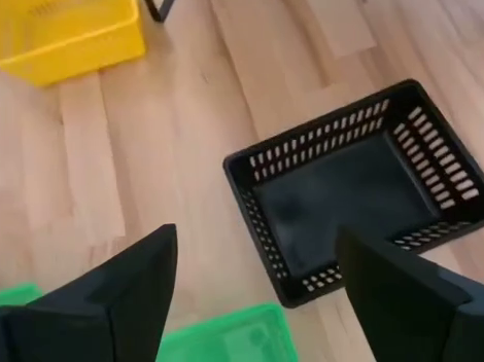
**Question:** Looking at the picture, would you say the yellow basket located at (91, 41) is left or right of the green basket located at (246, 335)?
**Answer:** left

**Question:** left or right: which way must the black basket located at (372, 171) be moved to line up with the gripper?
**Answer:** left

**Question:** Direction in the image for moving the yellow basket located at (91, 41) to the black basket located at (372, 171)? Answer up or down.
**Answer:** down

